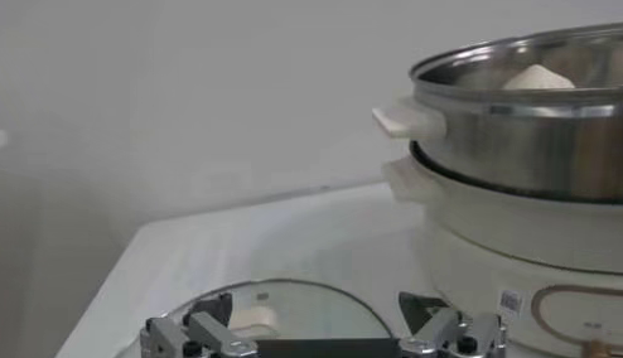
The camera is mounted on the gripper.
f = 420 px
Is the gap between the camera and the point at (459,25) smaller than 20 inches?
no

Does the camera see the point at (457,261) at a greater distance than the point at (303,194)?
no

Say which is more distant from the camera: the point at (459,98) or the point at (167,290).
the point at (167,290)

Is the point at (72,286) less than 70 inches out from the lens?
yes

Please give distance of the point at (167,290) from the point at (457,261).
13.7 inches

